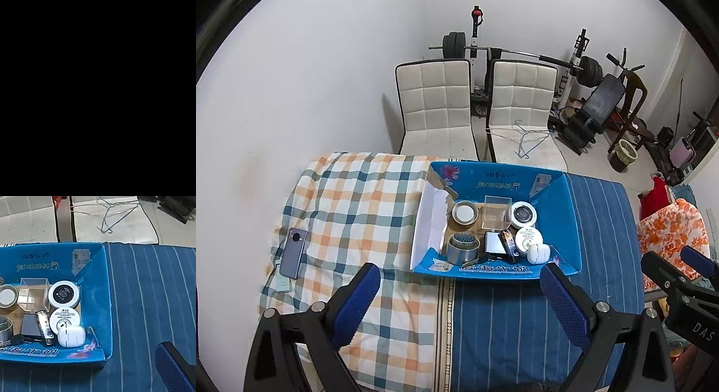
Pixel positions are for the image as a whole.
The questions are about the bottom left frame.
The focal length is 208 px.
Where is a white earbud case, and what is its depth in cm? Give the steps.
Pixel: (71, 336)
Opposite edges: (57, 336), (85, 336)
Apparent size = 85 − 57 = 28 px
Actual size ≈ 5.6 cm
Depth = focal length × actual size ÷ apparent size = 208 × 5.6 ÷ 28 = 41.6 cm
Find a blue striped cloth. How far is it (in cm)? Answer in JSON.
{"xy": [160, 309], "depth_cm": 47.4}
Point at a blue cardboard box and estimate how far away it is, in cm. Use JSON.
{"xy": [99, 292], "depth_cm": 41.8}
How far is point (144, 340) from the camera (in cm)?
44.1
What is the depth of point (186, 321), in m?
0.452
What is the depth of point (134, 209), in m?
1.075
